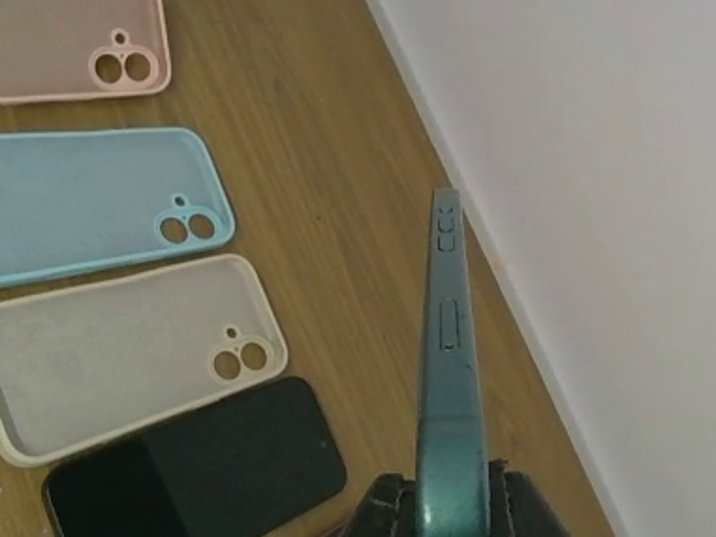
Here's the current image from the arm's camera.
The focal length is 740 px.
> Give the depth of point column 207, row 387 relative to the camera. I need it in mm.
401 millimeters
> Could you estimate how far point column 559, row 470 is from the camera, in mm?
536 millimeters
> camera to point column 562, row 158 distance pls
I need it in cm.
54.0 centimeters
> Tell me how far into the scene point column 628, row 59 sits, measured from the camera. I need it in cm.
48.4 centimeters
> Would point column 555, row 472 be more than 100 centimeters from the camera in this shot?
No
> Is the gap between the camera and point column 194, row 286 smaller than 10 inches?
No
